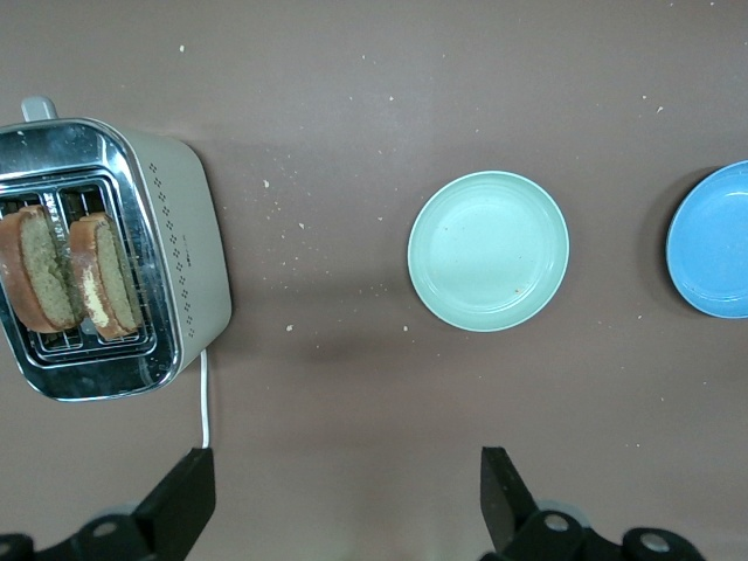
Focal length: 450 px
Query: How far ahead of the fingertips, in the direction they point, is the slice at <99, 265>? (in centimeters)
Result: approximately 19.2cm
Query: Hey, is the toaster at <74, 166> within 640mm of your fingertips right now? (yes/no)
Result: yes
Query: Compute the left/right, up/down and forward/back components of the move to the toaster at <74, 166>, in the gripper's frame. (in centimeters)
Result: 24.1cm to the left / 14.2cm up / 21.9cm forward
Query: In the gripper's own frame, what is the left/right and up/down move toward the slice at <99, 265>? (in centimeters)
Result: 20.7cm to the left / 6.1cm up
